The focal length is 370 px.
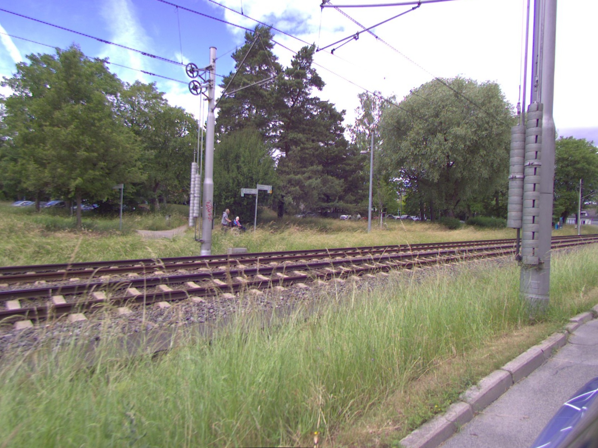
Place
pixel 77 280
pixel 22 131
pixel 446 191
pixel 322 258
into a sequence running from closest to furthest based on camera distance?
1. pixel 77 280
2. pixel 322 258
3. pixel 22 131
4. pixel 446 191

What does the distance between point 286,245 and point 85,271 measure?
1028 cm

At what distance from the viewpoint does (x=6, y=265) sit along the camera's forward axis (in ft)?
34.1

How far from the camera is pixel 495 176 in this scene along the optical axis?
1754 inches

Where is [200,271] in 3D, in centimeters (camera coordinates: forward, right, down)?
(959, -259, 120)

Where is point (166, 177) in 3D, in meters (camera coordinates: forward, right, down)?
(34.94, -12.73, -4.30)

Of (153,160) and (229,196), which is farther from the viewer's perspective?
(153,160)

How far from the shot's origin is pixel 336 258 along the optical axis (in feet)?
43.8

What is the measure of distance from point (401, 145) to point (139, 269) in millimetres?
35788

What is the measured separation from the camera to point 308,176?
1205 inches

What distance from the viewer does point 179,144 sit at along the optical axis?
1395 inches

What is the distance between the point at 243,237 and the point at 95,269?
9.30 m

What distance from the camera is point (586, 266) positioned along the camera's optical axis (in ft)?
30.9

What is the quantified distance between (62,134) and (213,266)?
1194 centimetres

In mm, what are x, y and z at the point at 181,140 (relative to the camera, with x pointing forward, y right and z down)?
(35898, -11627, -7888)

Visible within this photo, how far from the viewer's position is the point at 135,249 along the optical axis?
14.5m

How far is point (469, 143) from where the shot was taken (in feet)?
125

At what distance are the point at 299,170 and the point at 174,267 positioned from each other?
20.1 metres

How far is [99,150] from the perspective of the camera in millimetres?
18048

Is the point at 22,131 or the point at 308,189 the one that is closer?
the point at 22,131

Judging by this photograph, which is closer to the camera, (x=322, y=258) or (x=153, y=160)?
(x=322, y=258)

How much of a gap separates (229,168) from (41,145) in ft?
38.5

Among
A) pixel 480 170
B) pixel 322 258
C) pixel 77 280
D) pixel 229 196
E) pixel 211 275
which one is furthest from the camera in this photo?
pixel 480 170
